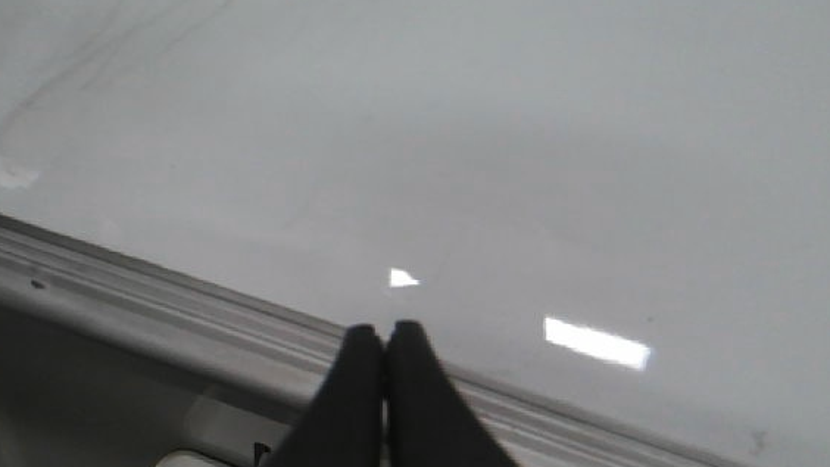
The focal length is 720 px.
To bring the tool in line with the board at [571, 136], nudge it right.
The gripper's remaining advance to be level with the rail is 0.052 meters.
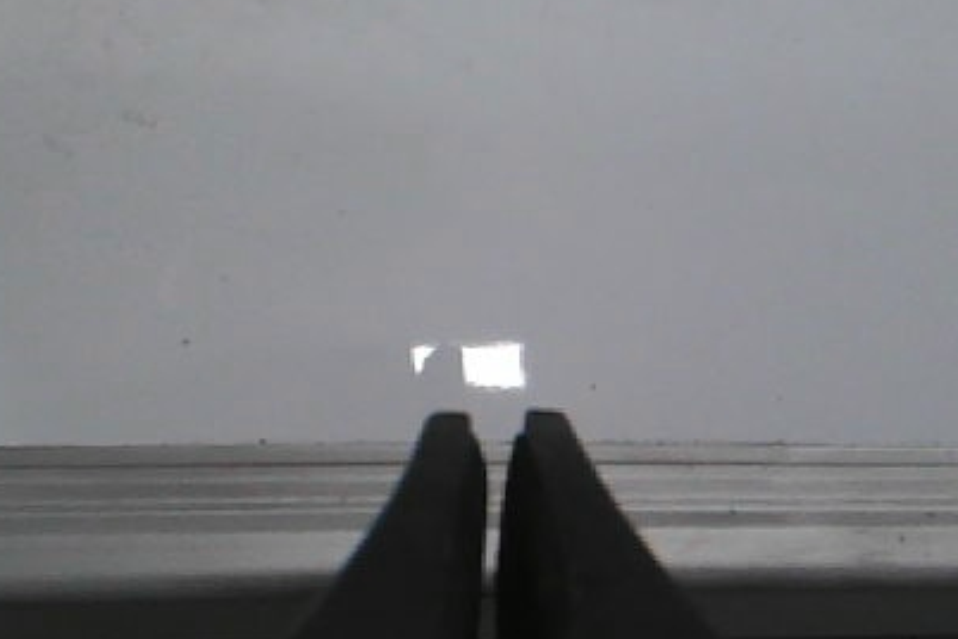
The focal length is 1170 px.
The gripper's remaining advance to be level with the whiteboard at [456, 115] is 0.081 meters.
